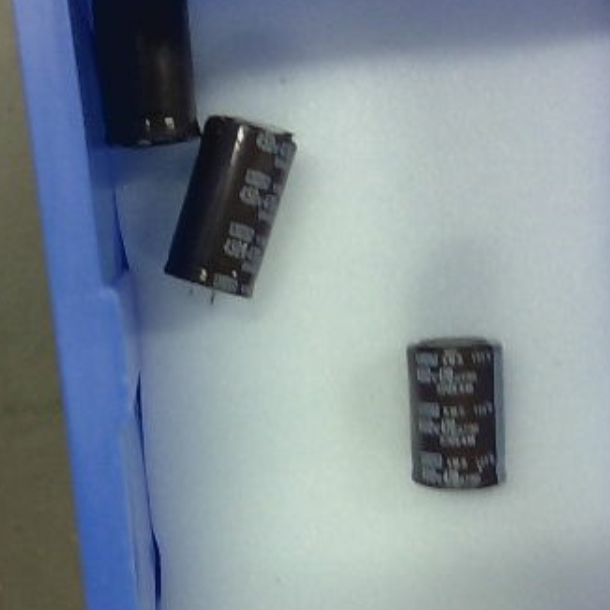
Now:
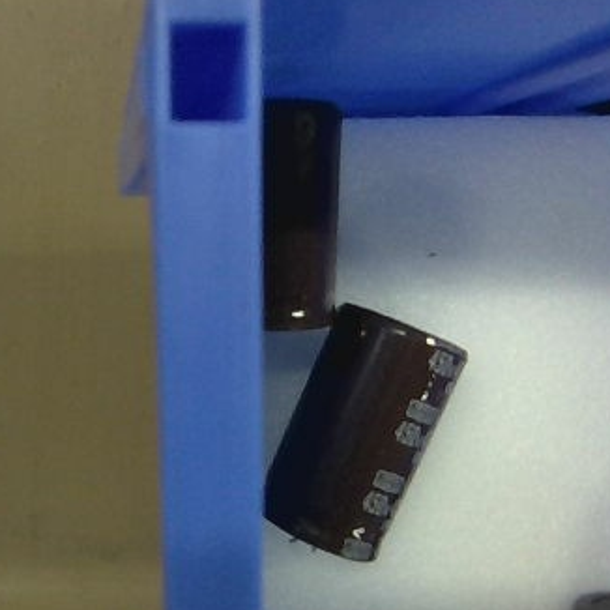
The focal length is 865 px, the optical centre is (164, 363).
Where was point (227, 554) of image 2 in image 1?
moved
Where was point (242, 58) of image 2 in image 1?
moved
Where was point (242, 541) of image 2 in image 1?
moved
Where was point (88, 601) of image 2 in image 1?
out of view
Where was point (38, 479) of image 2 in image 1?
out of view
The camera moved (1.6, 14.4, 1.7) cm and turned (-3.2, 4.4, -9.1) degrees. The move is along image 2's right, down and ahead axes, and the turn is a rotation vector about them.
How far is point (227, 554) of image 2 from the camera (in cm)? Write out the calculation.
In image 1: it moved, so can't triangulate
Depth ≈ 9.4 cm
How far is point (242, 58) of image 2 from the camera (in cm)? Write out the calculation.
In image 1: it moved, so can't triangulate
Depth ≈ 8.5 cm
